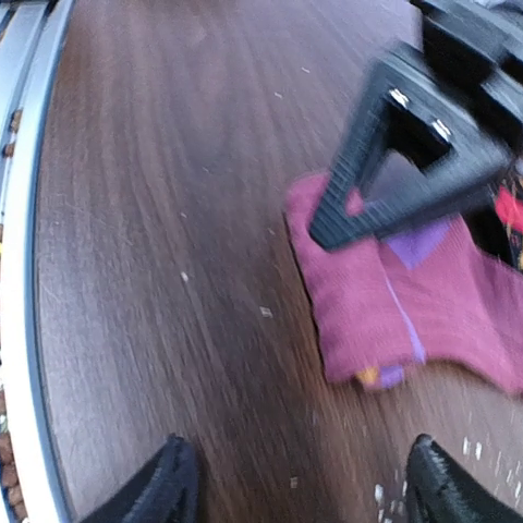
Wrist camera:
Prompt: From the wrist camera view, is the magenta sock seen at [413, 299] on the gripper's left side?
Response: No.

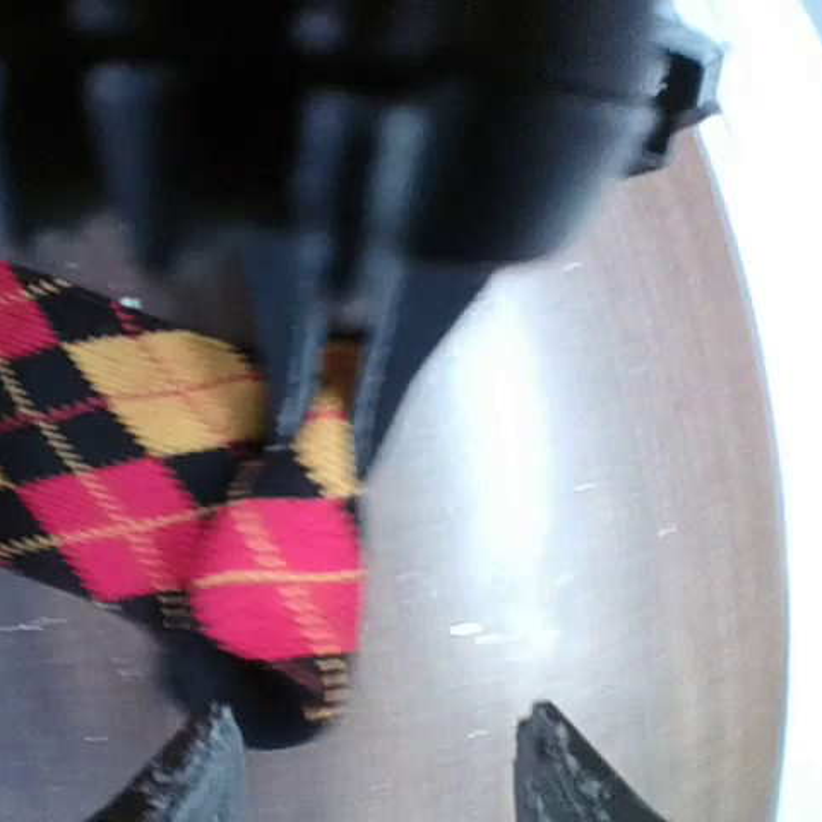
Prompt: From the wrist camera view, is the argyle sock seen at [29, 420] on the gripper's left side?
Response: Yes.

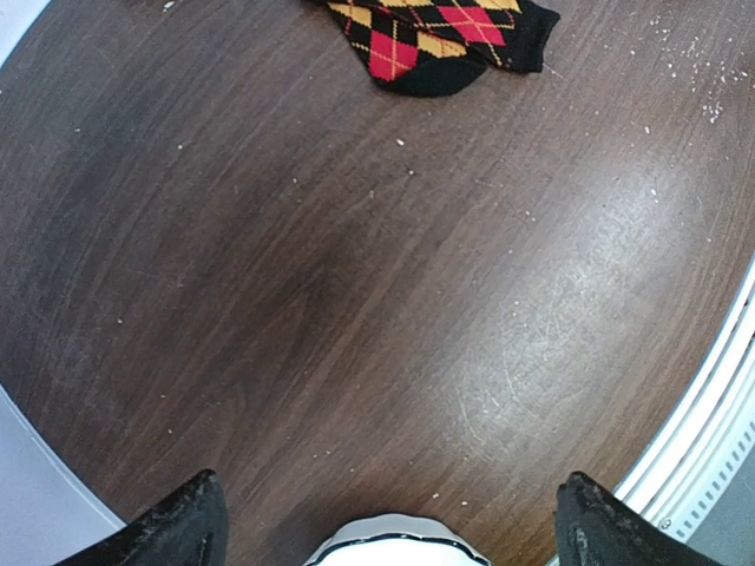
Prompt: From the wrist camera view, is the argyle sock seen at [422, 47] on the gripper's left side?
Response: No.

